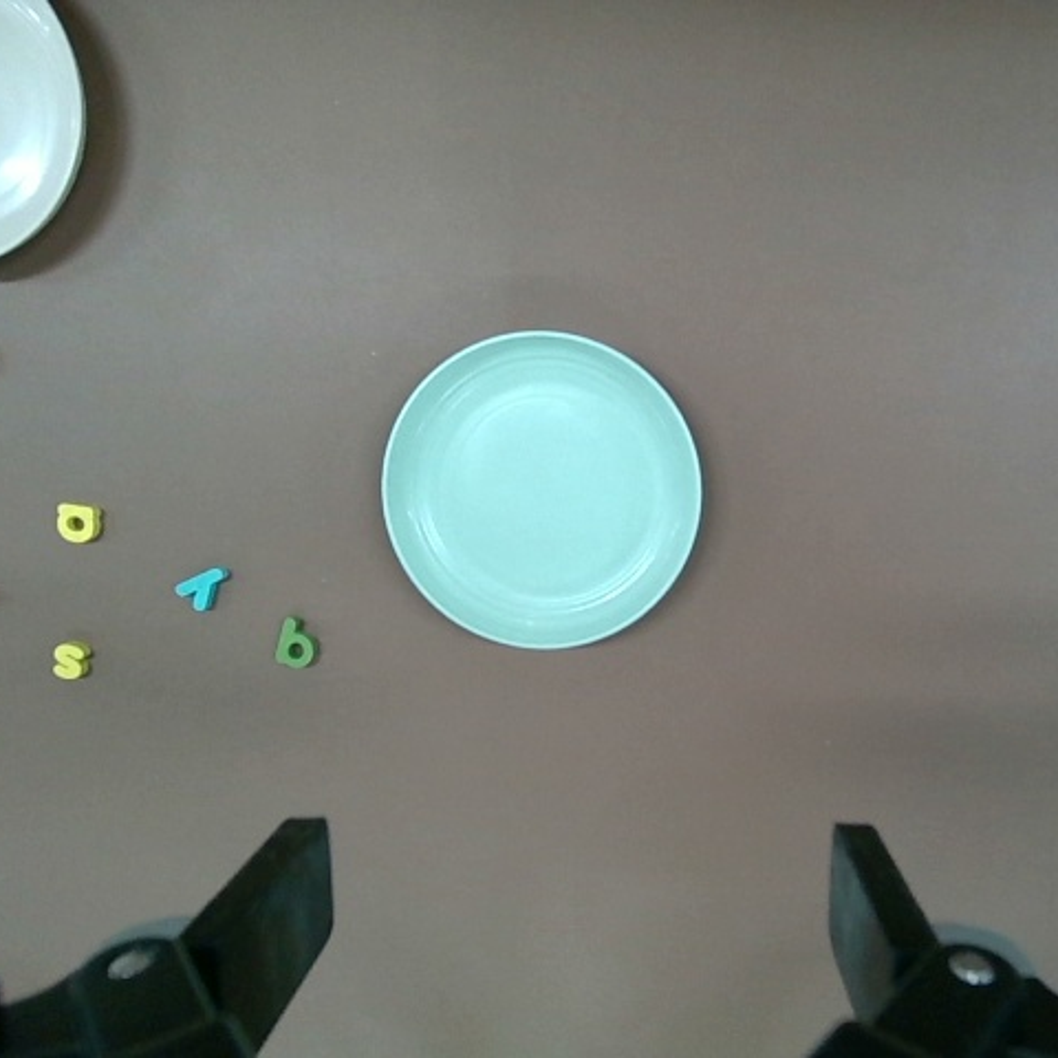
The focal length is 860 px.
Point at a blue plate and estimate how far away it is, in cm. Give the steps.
Location: (543, 479)
Edge pixels: (382, 491), (699, 491)
Apparent size = 699 - 382 = 317 px
Actual size ~ 19.8 cm
Depth = focal length * actual size / apparent size = 860 * 19.8 / 317 = 53.7 cm
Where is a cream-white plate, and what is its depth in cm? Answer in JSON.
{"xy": [9, 100], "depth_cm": 52.4}
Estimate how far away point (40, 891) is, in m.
0.611
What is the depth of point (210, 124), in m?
0.526
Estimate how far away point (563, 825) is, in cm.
58.9
